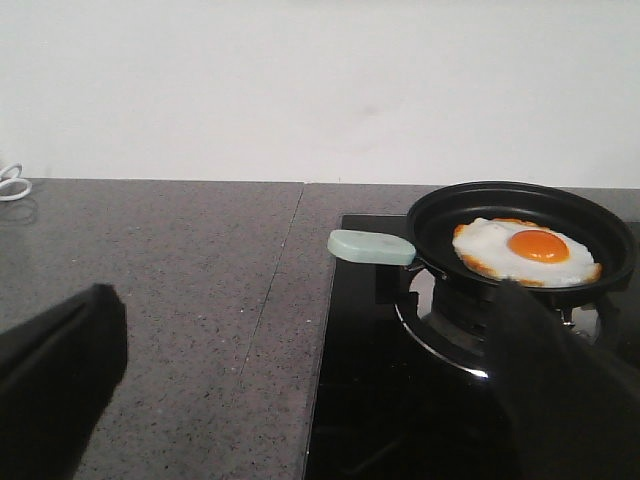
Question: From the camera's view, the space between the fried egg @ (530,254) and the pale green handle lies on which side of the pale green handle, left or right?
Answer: Right

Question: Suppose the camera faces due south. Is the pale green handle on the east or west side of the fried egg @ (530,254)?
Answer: East

